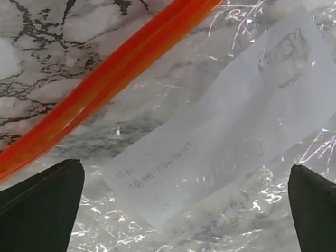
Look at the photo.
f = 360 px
In the pointing direction, the distance still to close between the jaws and the zip-top bag near (249, 207) is 1.3 inches.
